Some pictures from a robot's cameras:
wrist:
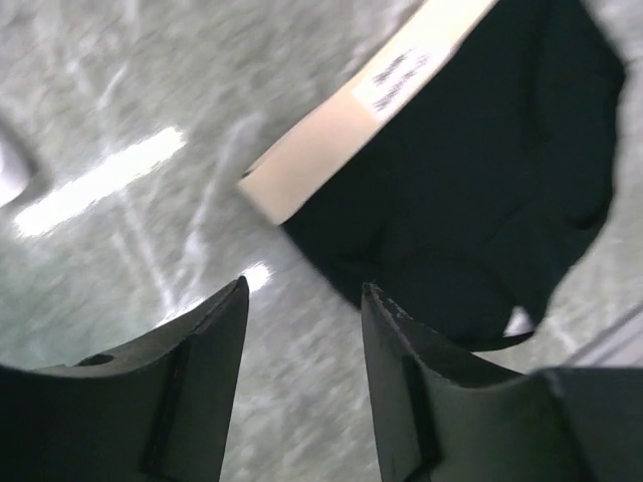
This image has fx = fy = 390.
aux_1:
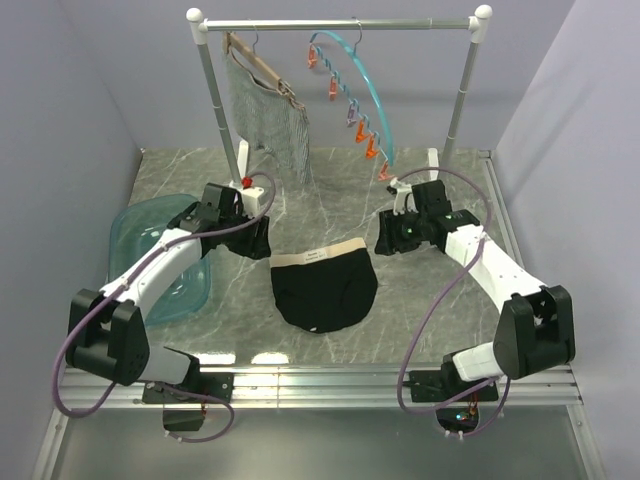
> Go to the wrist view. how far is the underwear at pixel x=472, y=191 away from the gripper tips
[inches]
7.3
